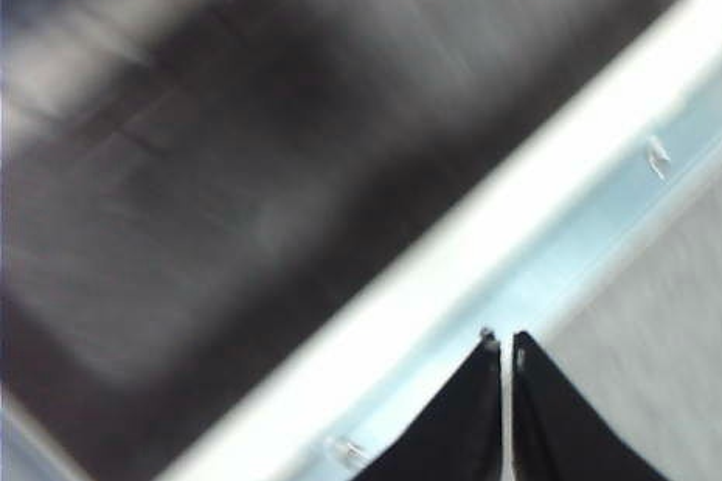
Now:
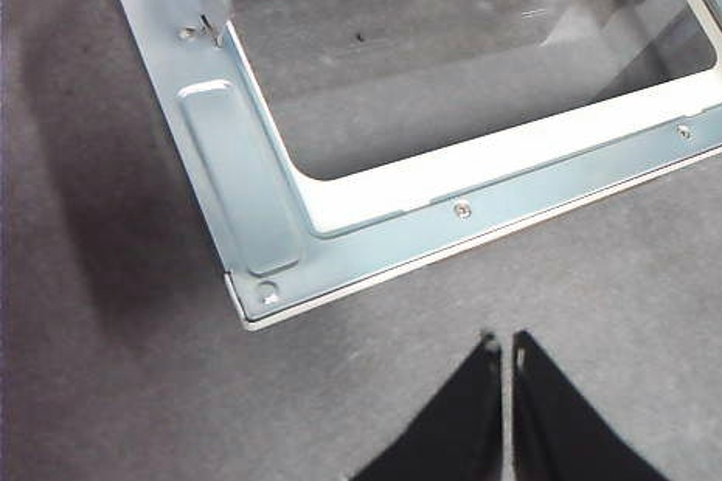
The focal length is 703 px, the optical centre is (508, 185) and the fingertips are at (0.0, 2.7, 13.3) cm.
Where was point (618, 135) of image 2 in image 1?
[555, 217]
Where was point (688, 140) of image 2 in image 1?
[666, 169]
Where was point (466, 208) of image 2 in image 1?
[355, 448]
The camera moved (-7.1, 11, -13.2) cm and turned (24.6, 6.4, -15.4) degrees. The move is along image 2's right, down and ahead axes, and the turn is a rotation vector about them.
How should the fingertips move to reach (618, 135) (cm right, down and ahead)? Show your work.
In image 1: (555, 217)
Lens distortion: small
Without the rotation = (555, 217) rotated by (-24.6, -6.4, 15.4) degrees = (421, 545)
Disparity in y = 545 - 135 = 410 px
Pixels from centre = 545 - 185 = 360 px
Depth = (focal length * move down - pixels from centre * move ahead) / disparity = (703 * 11 - 360 * (-13.2)) / 410 = (7733 - (-4752)) / 410 = 12485 / 410 = 30.5 cm
Right of the camera = (x - centre x) * depth / focal length = (618 - 508) * 30.5 / 703 = 4.8 cm
Down from the camera = (y - centre y) * depth / focal length = (135 - 185) * 30.5 / 703 = -2.2 cm
From the fingertips = (right, down, depth) - fingertips = (4.8, -2.2, 30.5) - (0.0, 2.7, 13.3) = (4.8, -4.9, 17.2) cm
Would the fingertips close on that exact spot? no
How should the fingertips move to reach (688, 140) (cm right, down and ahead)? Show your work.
In image 1: (666, 169)
Lens distortion: small
Without the rotation = (666, 169) rotated by (-24.6, -6.4, 15.4) degrees = (552, 519)
Disparity in y = 519 - 140 = 379 px
Pixels from centre = 519 - 185 = 334 px
Depth = (focal length * move down - pixels from centre * move ahead) / disparity = (703 * 11 - 334 * (-13.2)) / 379 = (7733 - (-4408.8)) / 379 = 12141.8 / 379 = 32.0 cm
Right of the camera = (x - centre x) * depth / focal length = (688 - 508) * 32.0 / 703 = 8.2 cm
Down from the camera = (y - centre y) * depth / focal length = (140 - 185) * 32.0 / 703 = -2.0 cm
From the fingertips = (right, down, depth) - fingertips = (8.2, -2.0, 32.0) - (0.0, 2.7, 13.3) = (8.2, -4.7, 18.7) cm
Would the fingertips close on that exact spot? no
